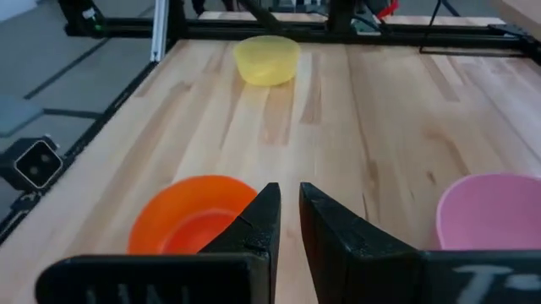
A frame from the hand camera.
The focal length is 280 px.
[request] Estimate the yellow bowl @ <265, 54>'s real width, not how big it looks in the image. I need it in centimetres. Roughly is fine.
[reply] I'd say 10 centimetres.
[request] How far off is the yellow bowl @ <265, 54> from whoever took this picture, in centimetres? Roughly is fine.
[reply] About 51 centimetres from the camera.
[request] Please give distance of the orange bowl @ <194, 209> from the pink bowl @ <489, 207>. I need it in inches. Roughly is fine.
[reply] My estimate is 10 inches.
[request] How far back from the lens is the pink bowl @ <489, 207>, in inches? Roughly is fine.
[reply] Around 9 inches.
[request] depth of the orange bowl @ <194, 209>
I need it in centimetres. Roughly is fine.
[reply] The camera is 29 centimetres from the orange bowl @ <194, 209>.
